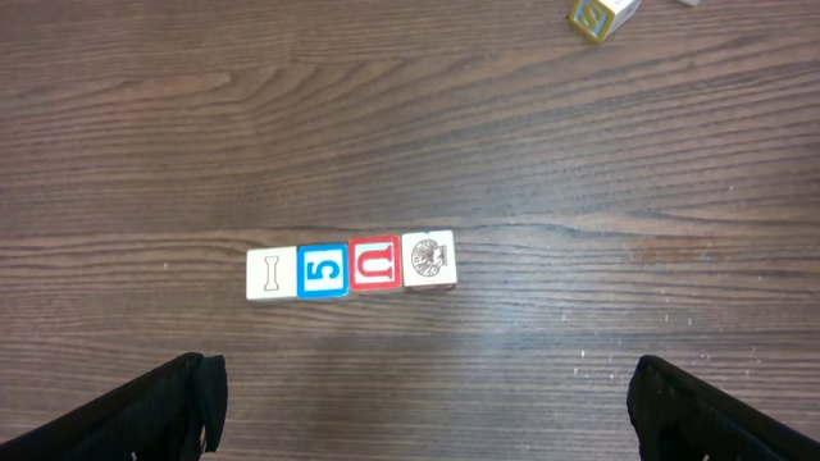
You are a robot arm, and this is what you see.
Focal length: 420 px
1. Test: the blue-marked cube near 323,275 width greater than 1 cm? Yes or no?
Yes.
2. Is the stray cube near 428,247 small enough across to fit a 4.4 cm opening? Yes or no?
Yes.
3. How wide is the red-marked cube near 374,250 from the gripper's point of view?
2.9 cm.
